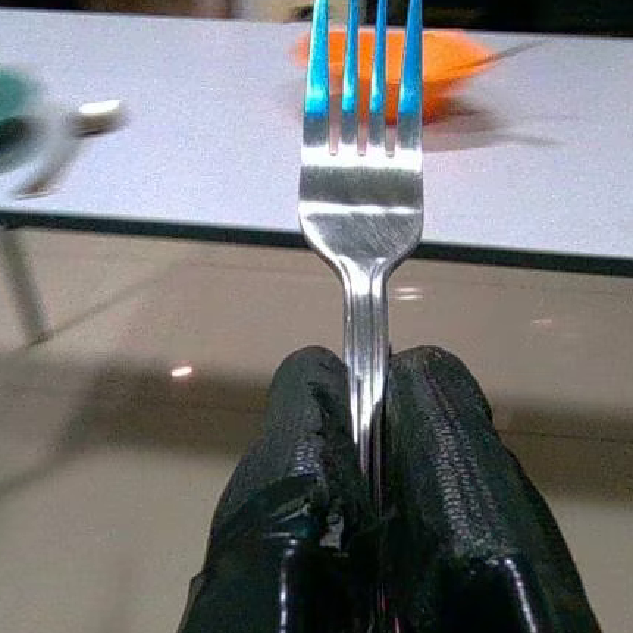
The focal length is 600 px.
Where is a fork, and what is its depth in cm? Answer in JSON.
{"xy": [359, 193], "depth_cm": 11.9}
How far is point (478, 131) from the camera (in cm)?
52.3
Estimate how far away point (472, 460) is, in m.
0.065
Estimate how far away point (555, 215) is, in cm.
40.8
